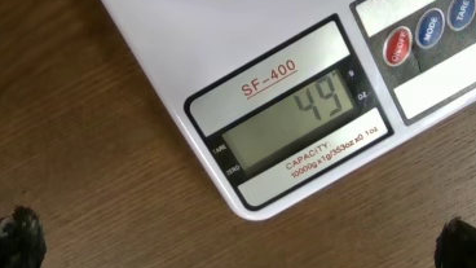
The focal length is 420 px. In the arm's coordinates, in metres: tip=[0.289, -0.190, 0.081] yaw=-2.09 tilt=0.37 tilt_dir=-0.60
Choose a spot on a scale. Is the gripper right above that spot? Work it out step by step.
Scale: pixel (326, 17)
Where the gripper would land: (239, 160)
Gap right in the picture ≈ 0.032 m
Gap up in the picture ≈ 0.056 m
Picture right, in the arm's axes = (cos(yaw), sin(yaw)) = (cos(-2.09), sin(-2.09)) = (-0.496, -0.868)
Picture up, in the arm's axes = (-sin(yaw), cos(yaw)) = (0.868, -0.496)
Move = gap right × picture right + gap up × picture up = 0.032 × (-0.496, -0.868) + 0.056 × (0.868, -0.496) = (0.033, -0.056) m
Goal = tip + move = (0.289, -0.190) + (0.033, -0.056) = (0.322, -0.246) m
Distance to move = √(0.033² + (-0.056)²) = 0.065 m
Lined up (within 0.02 m)? 0.065 ≥ 0.02, so no
